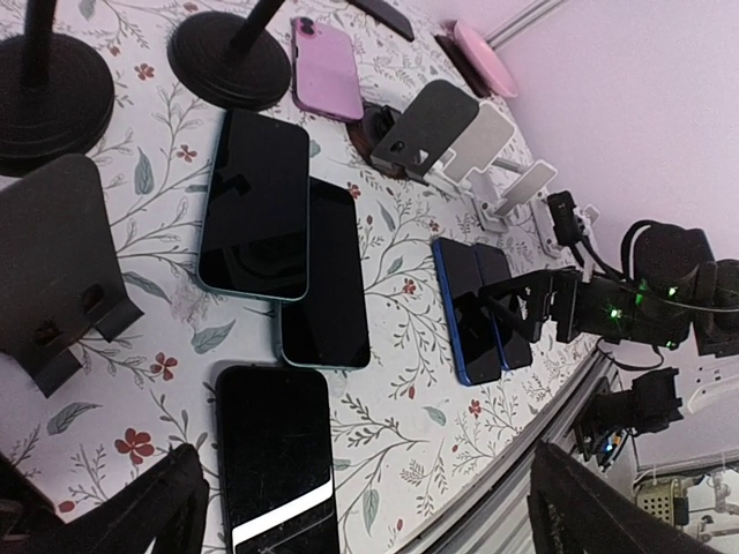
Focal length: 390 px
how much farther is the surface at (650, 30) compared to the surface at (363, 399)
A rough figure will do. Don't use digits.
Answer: twenty-seven centimetres
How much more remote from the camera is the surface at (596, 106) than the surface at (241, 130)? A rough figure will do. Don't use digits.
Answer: forty centimetres
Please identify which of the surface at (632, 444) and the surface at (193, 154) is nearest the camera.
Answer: the surface at (193, 154)
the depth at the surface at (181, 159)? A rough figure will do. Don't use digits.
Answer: twenty-three centimetres
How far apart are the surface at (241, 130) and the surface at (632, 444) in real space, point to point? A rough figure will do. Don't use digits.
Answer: eighty-nine centimetres
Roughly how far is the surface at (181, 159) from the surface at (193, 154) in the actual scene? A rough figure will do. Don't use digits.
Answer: one centimetre
